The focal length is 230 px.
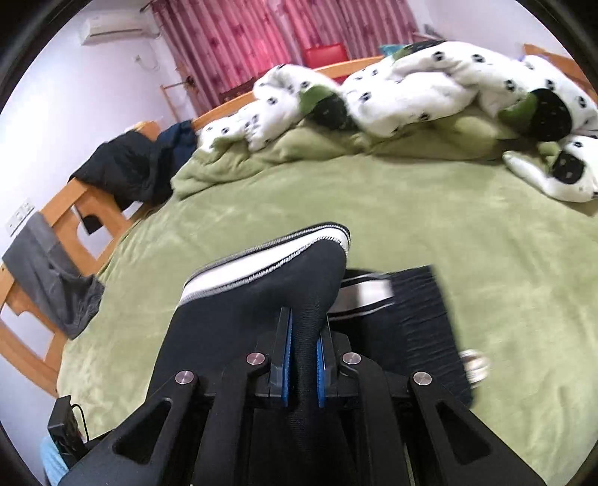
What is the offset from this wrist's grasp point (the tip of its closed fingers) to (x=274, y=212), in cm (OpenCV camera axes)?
(-6.4, -12.6, 35.5)

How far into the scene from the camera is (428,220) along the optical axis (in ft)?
1.072

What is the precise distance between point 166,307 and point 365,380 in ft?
1.423

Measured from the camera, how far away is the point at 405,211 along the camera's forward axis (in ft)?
1.179

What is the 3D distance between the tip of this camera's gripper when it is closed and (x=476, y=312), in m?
0.211

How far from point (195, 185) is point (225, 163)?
0.607ft

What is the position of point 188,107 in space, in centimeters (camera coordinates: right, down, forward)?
(-132.3, -169.1, 200.3)

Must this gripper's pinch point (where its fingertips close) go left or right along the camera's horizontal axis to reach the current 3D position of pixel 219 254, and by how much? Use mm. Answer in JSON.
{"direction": "left", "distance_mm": 172}

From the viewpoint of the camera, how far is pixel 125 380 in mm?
279

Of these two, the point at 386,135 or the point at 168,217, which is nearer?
the point at 386,135

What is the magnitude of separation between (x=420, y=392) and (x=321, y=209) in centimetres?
40.0

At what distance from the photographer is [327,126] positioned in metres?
0.551

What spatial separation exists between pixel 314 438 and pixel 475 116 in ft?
1.924

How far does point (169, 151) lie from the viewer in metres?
0.884

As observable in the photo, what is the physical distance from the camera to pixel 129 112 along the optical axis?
1215 millimetres

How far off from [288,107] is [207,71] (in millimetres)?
2067

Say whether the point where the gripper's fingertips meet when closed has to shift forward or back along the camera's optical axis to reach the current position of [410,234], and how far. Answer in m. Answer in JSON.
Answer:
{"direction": "forward", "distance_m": 0.191}

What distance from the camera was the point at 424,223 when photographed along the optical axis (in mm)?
326

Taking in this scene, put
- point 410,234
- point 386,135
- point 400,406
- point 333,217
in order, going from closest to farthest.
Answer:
point 400,406, point 410,234, point 333,217, point 386,135

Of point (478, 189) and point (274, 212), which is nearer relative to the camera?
point (478, 189)

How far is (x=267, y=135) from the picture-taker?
24.12 inches

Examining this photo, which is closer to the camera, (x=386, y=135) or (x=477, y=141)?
(x=477, y=141)

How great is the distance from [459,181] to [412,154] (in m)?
0.150

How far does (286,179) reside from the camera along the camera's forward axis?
0.589 m

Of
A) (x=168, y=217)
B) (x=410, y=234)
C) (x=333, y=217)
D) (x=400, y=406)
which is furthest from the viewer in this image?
(x=168, y=217)

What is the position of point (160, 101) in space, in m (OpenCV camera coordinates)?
(-1.347, -1.442, 1.499)

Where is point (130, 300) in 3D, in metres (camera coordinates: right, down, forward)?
(-0.441, 0.114, 0.458)
